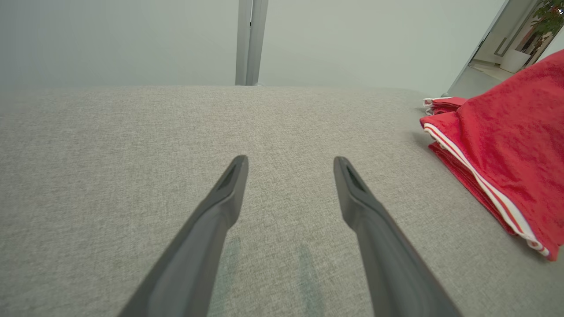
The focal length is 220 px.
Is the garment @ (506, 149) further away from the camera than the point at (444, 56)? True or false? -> false
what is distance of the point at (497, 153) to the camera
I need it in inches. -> About 9.2 in.
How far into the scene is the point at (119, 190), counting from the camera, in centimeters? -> 14.8 cm or so.
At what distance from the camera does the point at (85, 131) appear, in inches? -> The depth is 7.4 in.
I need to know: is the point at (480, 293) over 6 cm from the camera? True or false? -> true
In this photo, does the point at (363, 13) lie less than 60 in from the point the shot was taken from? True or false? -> true
